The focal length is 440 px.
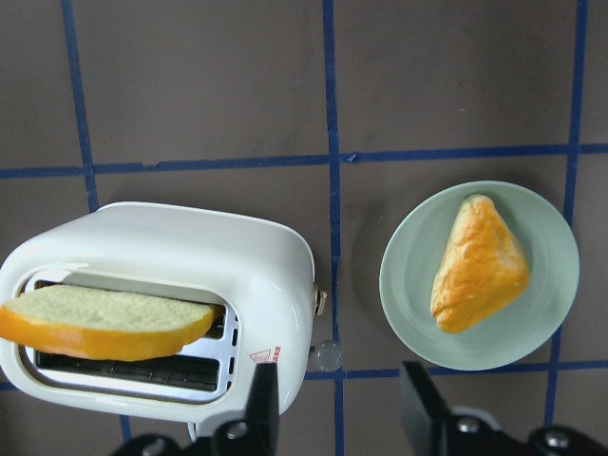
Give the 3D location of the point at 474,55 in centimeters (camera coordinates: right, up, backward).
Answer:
(15.9, 16.3, -41.7)

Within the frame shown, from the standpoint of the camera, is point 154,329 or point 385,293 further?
point 385,293

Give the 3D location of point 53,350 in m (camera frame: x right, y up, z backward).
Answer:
(-0.127, -0.061, -0.222)

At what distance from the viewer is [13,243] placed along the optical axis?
0.459 meters

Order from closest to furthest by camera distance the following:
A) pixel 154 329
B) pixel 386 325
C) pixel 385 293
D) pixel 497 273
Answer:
pixel 154 329 → pixel 497 273 → pixel 385 293 → pixel 386 325

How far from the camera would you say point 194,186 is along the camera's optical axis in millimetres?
445

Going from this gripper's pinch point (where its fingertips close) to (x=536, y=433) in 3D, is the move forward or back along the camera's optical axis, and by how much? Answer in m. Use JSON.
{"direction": "back", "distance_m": 0.053}

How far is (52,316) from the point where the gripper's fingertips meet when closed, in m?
0.159

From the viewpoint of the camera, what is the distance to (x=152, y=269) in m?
0.297

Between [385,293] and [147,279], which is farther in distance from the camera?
[385,293]

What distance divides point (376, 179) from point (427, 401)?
332 mm

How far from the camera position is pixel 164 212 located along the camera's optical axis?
419mm

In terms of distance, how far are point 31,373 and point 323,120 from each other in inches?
12.61

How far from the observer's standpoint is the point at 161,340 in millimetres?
237

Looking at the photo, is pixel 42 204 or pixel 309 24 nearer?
pixel 309 24

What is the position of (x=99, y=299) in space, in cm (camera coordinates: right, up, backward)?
(-12.9, -4.5, -27.6)

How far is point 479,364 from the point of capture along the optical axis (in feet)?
1.519

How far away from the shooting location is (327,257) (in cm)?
45.9

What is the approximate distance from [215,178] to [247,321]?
0.622 ft

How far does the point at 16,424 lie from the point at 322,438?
35.3 cm

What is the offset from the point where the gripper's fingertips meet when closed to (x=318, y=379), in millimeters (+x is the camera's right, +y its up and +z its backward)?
(2, -110, -328)

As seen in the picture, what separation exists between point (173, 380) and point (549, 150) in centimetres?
40.2

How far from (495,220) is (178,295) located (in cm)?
29.3

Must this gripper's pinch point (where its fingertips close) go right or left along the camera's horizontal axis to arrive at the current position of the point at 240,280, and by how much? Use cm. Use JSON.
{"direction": "left", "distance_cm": 5.6}

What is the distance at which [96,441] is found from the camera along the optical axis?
509mm

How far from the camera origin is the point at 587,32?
16.23 inches

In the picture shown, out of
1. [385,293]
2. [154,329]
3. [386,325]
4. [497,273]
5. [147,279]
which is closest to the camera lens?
[154,329]
